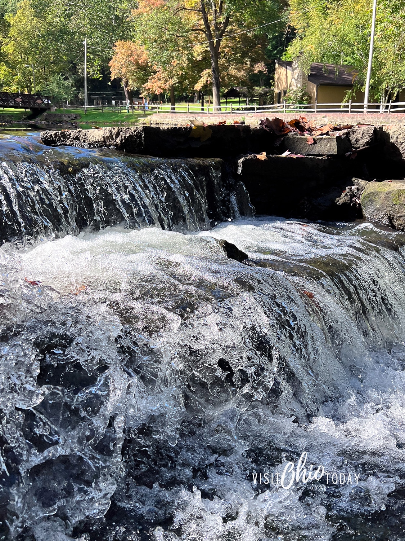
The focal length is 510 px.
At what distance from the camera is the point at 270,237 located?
7195 mm

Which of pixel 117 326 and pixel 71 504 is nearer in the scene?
pixel 71 504

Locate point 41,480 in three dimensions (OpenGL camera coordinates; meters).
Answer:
(-0.95, -1.24, -3.02)

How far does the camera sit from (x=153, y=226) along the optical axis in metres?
6.95

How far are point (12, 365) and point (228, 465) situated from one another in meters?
1.56

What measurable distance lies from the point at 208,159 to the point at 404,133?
163 inches

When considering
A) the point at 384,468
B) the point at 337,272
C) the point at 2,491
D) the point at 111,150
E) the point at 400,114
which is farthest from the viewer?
the point at 400,114

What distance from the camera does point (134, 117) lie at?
32.8 m

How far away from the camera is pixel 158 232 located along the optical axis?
6504mm

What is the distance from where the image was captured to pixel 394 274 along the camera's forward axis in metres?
6.17

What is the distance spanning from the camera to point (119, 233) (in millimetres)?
6434

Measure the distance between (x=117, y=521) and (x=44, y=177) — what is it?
14.7 feet

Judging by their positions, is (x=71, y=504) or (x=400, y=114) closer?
(x=71, y=504)

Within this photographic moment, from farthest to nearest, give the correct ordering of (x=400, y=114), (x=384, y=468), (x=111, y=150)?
(x=400, y=114), (x=111, y=150), (x=384, y=468)

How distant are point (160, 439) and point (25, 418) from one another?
3.10 feet

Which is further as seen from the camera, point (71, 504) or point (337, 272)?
point (337, 272)

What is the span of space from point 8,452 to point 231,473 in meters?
1.42

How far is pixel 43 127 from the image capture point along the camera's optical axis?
29.3m

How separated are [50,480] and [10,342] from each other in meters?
0.88

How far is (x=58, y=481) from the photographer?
120 inches

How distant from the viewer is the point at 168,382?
3668 mm

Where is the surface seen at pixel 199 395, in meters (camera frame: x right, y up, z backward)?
(-0.02, -0.93, -3.78)

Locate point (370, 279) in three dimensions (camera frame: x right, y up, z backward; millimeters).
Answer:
(1925, -105, -5828)
